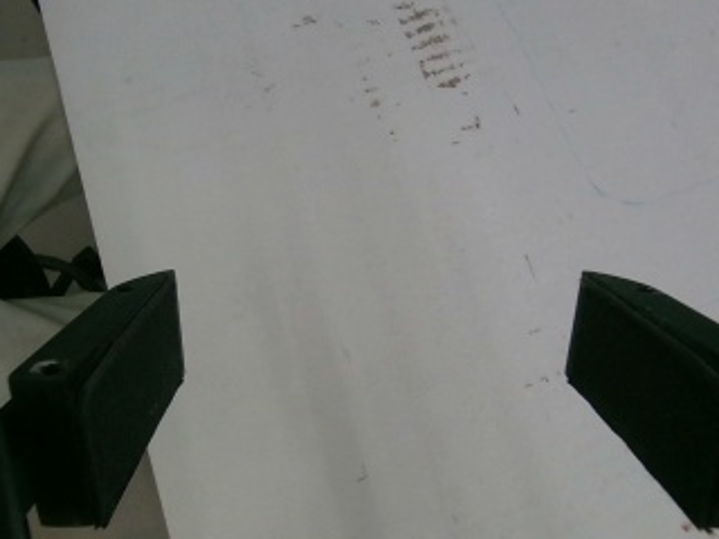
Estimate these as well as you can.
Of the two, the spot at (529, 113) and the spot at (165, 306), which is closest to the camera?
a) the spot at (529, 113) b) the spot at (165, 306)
b
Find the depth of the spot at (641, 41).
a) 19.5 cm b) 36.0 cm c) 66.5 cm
b
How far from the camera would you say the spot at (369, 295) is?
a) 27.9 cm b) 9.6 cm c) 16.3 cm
a
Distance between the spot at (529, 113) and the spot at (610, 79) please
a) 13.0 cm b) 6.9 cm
b
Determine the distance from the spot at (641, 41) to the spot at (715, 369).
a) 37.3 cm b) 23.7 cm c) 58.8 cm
a
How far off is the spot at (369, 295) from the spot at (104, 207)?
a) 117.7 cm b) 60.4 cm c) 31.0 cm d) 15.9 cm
d
